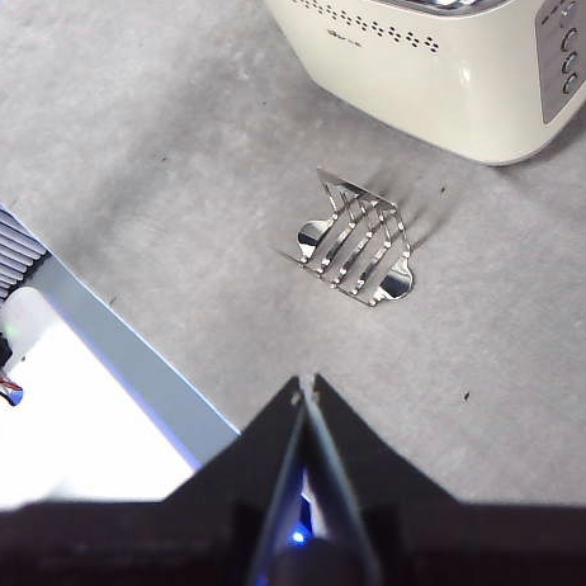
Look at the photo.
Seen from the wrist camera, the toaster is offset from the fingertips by 9.6 cm to the right.
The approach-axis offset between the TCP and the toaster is 24.6 cm.
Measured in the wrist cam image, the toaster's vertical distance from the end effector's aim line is 6.8 cm up.
